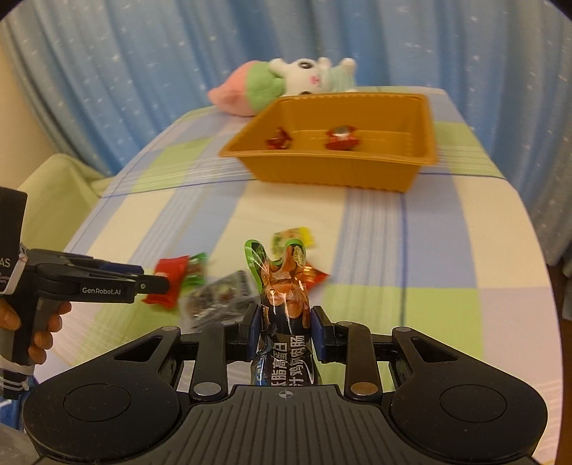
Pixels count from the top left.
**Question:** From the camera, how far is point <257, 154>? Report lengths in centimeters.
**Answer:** about 31.3 centimeters

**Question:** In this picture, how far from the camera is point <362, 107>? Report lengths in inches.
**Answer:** about 15.5 inches

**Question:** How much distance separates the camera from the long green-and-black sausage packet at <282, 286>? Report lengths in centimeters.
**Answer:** about 14.1 centimeters

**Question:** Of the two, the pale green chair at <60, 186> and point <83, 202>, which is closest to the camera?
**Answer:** the pale green chair at <60, 186>

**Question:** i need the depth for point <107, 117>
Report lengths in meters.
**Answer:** about 0.942 meters

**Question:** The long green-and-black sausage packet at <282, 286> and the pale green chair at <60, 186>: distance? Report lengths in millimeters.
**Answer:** about 1442 millimeters

